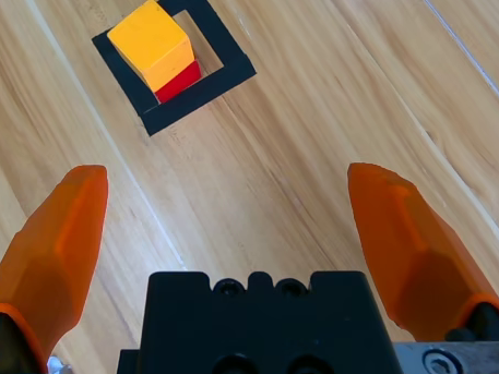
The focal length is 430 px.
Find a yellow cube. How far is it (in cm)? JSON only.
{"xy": [150, 39], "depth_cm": 27.7}
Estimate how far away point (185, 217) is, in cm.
33.7
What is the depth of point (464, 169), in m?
0.331
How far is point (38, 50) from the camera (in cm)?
36.8
